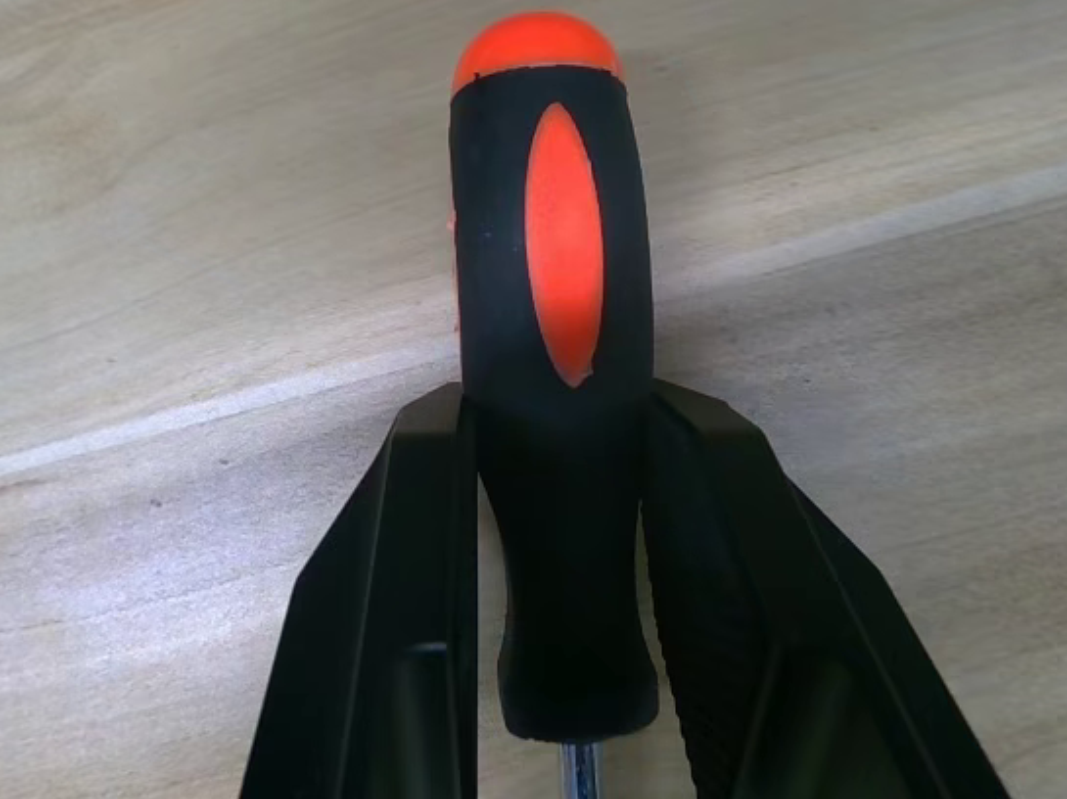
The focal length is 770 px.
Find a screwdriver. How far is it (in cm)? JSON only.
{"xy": [553, 253], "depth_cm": 8.8}
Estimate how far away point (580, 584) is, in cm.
8.8
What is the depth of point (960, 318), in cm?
11.0
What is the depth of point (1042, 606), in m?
0.103
